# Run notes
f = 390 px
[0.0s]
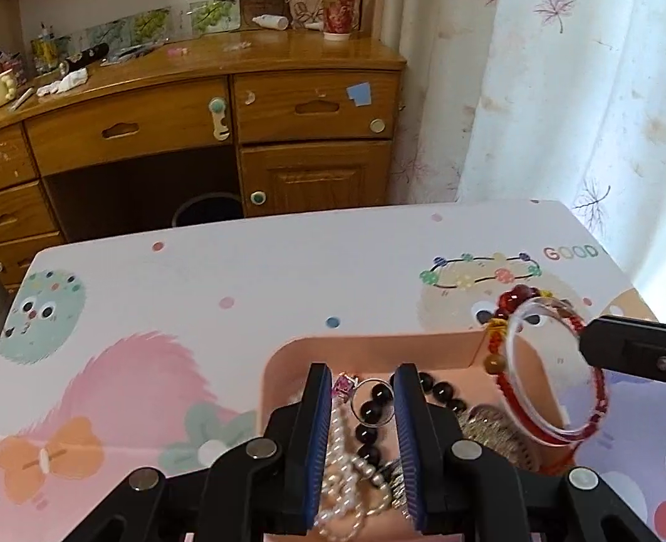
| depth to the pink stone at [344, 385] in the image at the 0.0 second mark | 25.7cm |
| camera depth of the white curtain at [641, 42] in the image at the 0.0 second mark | 24.3cm |
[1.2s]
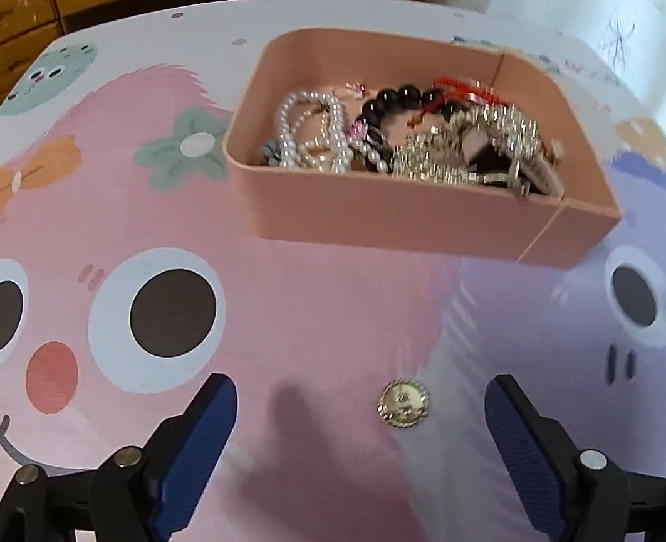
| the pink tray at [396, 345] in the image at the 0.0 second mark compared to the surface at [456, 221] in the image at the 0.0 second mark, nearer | the pink tray at [396, 345] in the image at the 0.0 second mark |
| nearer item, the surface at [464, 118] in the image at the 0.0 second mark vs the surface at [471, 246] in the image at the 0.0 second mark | the surface at [471, 246] in the image at the 0.0 second mark |
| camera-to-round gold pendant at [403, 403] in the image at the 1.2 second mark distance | 14.4cm |
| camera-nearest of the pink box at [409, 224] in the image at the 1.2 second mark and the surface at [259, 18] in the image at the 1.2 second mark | the pink box at [409, 224] in the image at the 1.2 second mark |
